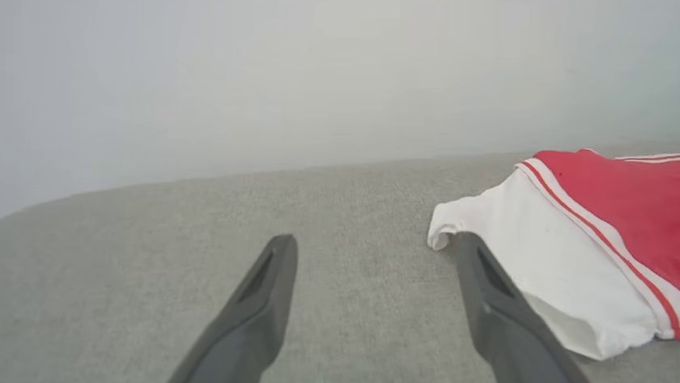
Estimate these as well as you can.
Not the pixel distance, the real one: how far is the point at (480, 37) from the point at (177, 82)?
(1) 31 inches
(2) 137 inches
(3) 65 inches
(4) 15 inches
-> 4
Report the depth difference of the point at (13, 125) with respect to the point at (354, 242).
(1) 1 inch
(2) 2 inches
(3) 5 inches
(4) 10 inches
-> 4
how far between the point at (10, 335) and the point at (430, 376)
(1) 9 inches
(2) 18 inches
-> 1
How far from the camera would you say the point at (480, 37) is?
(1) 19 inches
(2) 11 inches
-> 1
